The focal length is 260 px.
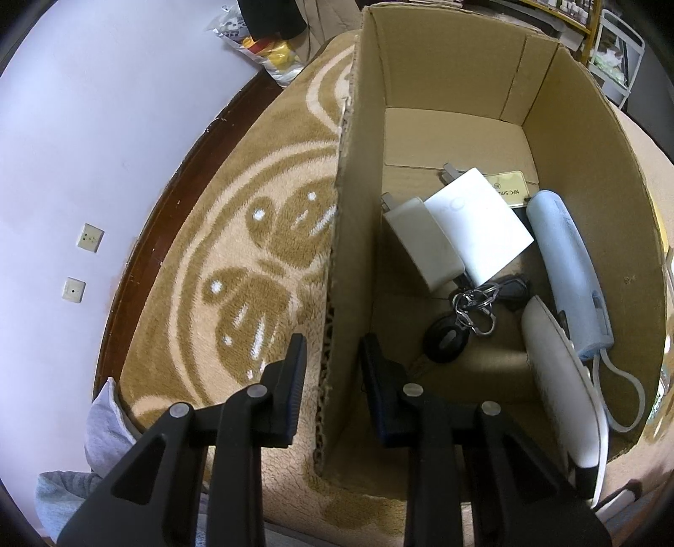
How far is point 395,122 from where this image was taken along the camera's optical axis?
190 millimetres

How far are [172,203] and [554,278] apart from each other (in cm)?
107.8

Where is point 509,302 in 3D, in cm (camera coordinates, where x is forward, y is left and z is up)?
(14.1, -11.5, -1.8)

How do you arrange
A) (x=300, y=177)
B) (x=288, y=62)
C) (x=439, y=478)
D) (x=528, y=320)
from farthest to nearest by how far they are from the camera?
1. (x=288, y=62)
2. (x=300, y=177)
3. (x=528, y=320)
4. (x=439, y=478)

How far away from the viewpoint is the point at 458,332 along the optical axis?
14.3 cm

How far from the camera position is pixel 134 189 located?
26.71 inches

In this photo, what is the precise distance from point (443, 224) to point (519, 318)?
83 millimetres

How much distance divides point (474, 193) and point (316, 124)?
0.583 feet

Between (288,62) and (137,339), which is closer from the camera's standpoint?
(137,339)

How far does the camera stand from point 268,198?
0.225 m

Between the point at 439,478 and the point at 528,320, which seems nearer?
the point at 439,478

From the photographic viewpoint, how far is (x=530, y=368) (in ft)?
0.418

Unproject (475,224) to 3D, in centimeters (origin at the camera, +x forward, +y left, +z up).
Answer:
(13.4, -8.3, 3.0)

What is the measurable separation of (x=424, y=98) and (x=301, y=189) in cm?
13.7

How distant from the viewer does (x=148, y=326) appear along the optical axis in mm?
233

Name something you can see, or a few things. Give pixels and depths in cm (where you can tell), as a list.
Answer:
- patterned blanket (236, 261): 21.6 cm
- card (508, 187): 15.2 cm
- remote (560, 383)
- cardboard box (350, 236): 9.2 cm
- black key fob (445, 343): 14.4 cm

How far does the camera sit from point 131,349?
0.234 meters

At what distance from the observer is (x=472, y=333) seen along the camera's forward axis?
14.6cm
